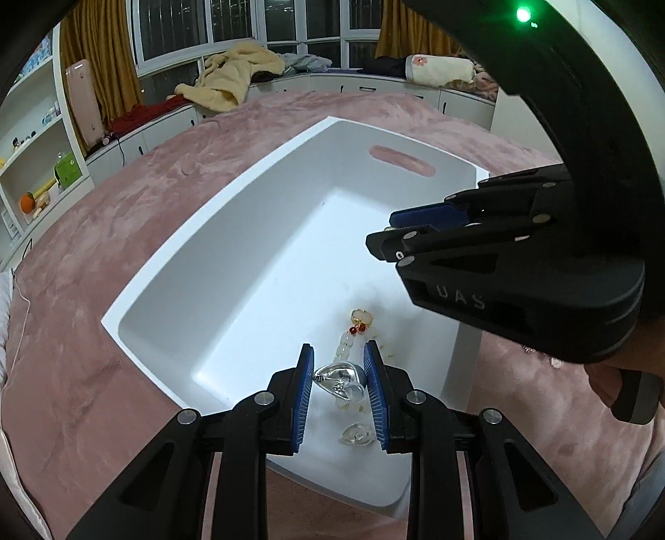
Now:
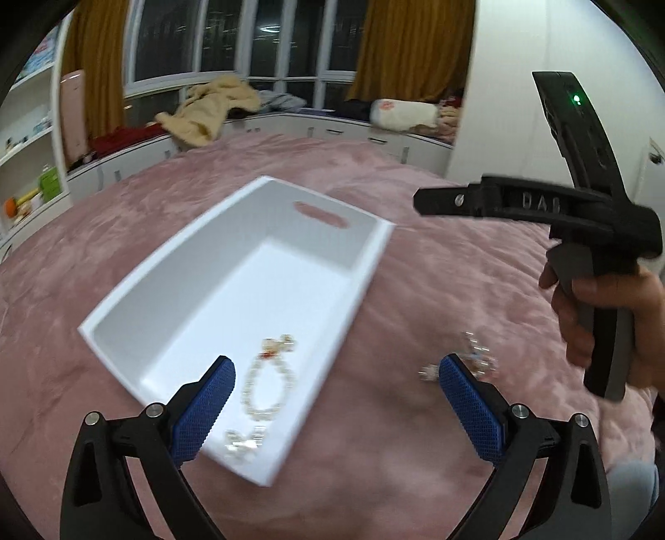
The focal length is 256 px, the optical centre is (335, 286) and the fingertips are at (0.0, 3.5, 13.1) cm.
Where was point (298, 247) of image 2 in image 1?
[372, 200]
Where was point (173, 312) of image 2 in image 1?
[230, 286]
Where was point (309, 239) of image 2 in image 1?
[387, 189]
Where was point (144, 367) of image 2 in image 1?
[192, 363]
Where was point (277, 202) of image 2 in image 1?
[347, 146]
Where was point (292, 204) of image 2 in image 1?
[366, 147]
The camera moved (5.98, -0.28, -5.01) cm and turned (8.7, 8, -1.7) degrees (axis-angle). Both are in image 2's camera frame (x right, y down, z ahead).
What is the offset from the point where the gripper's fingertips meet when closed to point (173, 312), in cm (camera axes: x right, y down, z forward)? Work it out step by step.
In image 1: (230, 286)
Lens distortion: too large to triangulate
Estimated depth ~ 23.2 cm
Right of the camera ~ -17.3 cm
Down from the camera ~ 2.7 cm
Offset = (right, down, depth) - fingertips = (-17.3, 2.7, 23.2) - (0.0, 3.5, 13.1) = (-17.3, -0.8, 10.1) cm
Between the fingers? no
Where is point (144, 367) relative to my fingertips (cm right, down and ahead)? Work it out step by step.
In image 1: (192, 363)
Lens distortion: too large to triangulate
Estimated depth ~ 20.3 cm
Right of the camera ~ -20.1 cm
Down from the camera ~ 8.6 cm
Offset = (right, down, depth) - fingertips = (-20.1, 8.6, 20.3) - (0.0, 3.5, 13.1) = (-20.1, 5.1, 7.2) cm
Between the fingers? no
